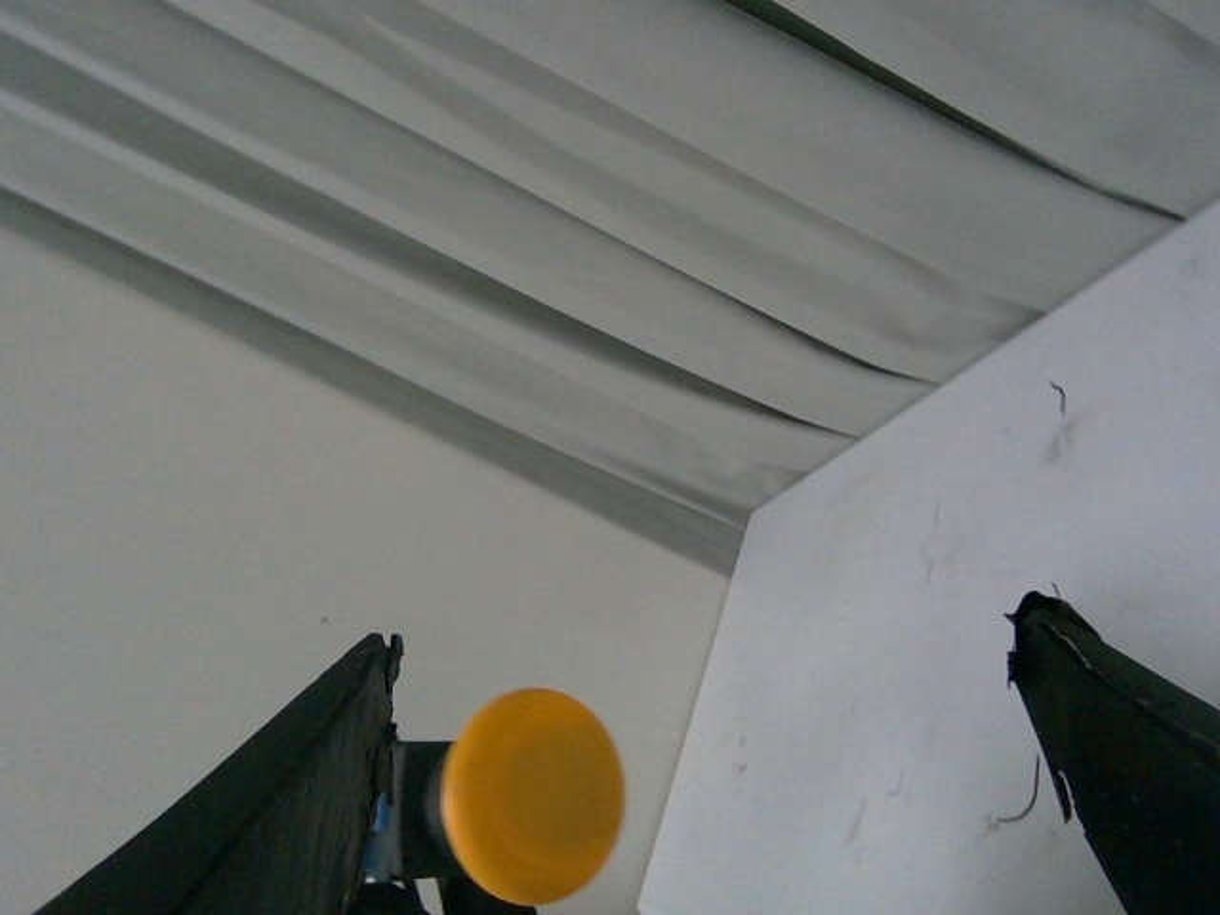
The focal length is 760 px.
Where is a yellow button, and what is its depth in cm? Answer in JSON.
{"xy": [530, 786], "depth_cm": 13.9}
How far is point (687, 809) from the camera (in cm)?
81.2
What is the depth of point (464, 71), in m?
0.51
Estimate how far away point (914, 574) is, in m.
0.61
